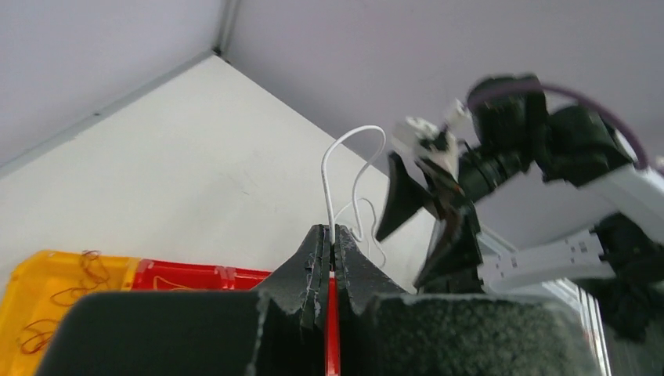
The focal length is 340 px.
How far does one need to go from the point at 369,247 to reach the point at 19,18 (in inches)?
25.49

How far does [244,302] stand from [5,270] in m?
0.60

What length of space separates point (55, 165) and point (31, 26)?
0.715ft

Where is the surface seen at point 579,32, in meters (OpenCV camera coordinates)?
(0.404, -0.264, 0.559)

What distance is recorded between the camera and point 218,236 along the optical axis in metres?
0.59

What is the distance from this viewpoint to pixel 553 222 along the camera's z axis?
0.86 m

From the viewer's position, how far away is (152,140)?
0.64 metres

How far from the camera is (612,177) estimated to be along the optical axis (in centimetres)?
36.8

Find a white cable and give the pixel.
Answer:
(330,204)

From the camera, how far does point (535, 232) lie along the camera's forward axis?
0.91 m

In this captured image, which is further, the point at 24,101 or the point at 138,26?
the point at 138,26

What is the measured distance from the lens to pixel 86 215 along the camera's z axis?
1.698ft

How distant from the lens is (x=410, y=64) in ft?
2.29

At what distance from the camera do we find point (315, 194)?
741 millimetres

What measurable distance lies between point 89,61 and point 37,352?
0.41 metres

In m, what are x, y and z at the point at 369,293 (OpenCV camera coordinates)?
(0.007, 0.023, 0.075)

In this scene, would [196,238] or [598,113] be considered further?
[196,238]

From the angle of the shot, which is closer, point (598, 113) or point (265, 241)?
point (598, 113)
